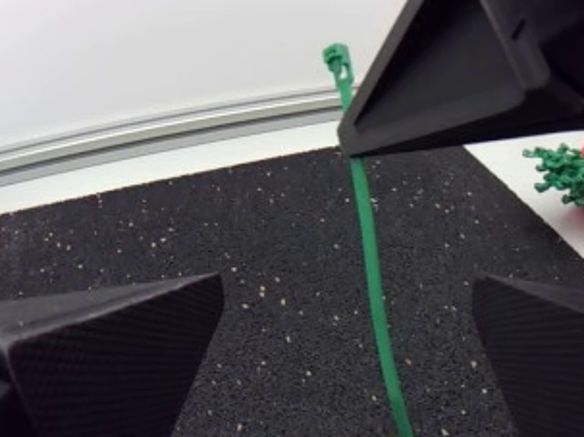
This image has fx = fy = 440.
What's the straight distance from the point at [255, 193] over to the point at [507, 301]? (Unit: cm) -> 41.9 centimeters
distance camera the point at [272, 158]
(Unit: cm) -> 52.9 centimeters
Is the point at [255, 193] further back in the scene than the point at [386, 405]? (yes/no) -> yes
The point at [89, 49] is how far from the camera? (Unit: cm) -> 48.8 centimeters
How far away does the point at [130, 272] sit from the point where this was shot? (Unit: cm) -> 39.1 centimeters
Let me know the depth of the point at [507, 301]. (Unit: cm) -> 7.0 centimeters
Need depth of the point at [49, 399] from the camera. (Unit: cm) -> 4.8 centimeters
